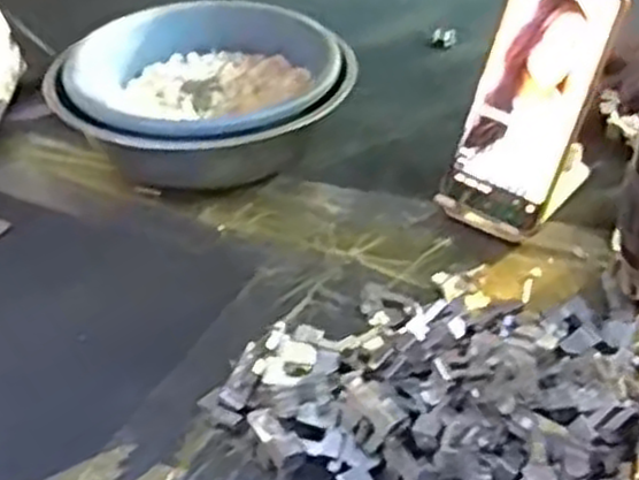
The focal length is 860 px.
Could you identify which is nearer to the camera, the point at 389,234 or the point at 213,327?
the point at 213,327

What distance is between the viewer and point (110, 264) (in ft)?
1.909

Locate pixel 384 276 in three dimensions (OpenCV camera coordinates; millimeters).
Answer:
(43, 24, 558)

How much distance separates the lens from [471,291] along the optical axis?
545 mm

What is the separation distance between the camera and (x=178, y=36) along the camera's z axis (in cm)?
73.1

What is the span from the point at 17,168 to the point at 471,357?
0.410 m

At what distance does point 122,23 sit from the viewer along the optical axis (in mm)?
719

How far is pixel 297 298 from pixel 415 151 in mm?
211

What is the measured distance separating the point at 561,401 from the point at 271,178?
30.4 cm

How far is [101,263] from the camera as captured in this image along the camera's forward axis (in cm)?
58.3

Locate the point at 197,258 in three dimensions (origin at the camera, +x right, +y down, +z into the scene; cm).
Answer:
(-8.1, 1.2, 57.8)

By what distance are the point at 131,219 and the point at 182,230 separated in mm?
42

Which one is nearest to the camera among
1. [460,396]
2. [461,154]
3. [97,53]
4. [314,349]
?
[460,396]

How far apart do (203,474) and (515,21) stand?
1.111 feet

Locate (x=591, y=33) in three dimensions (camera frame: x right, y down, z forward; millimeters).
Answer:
(169, -128, 525)

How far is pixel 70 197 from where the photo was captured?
65.0cm

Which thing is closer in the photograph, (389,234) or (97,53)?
(389,234)

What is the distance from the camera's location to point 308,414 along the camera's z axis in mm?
446

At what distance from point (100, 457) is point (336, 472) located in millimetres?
123

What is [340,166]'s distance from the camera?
2.219ft

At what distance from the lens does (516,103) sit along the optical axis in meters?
0.556

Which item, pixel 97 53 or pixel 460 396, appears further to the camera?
pixel 97 53

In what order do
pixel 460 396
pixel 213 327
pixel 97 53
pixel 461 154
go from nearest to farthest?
pixel 460 396, pixel 213 327, pixel 461 154, pixel 97 53
